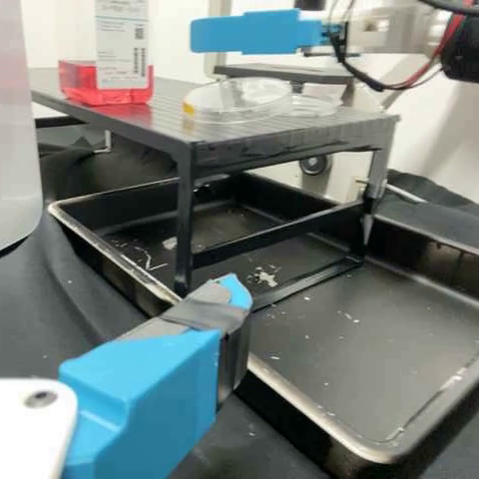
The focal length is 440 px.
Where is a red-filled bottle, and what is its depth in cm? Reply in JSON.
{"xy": [105, 69], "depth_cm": 39.1}
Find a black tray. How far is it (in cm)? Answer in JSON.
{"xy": [369, 356], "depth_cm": 34.0}
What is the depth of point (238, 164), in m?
0.301
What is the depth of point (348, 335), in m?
0.362
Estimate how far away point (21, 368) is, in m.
0.308
